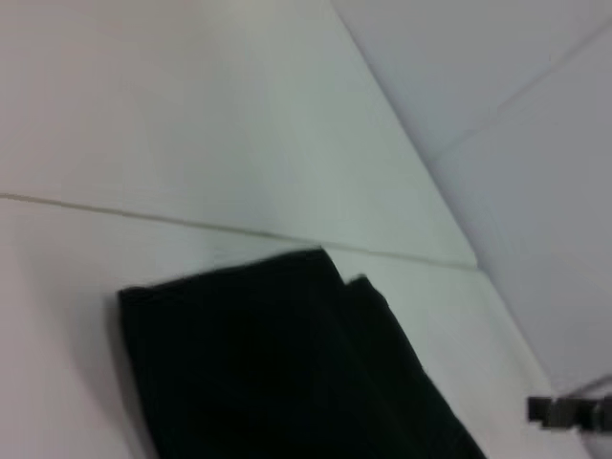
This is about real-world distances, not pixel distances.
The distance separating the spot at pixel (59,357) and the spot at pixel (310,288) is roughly 21.4 cm.
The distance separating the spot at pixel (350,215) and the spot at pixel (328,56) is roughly 35.1 cm.
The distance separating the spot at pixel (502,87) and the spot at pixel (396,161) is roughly 19.4 cm.
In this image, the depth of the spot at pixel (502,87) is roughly 86.1 cm.
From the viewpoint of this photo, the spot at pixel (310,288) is 46.0 cm away.
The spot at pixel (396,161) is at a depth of 83.8 cm.
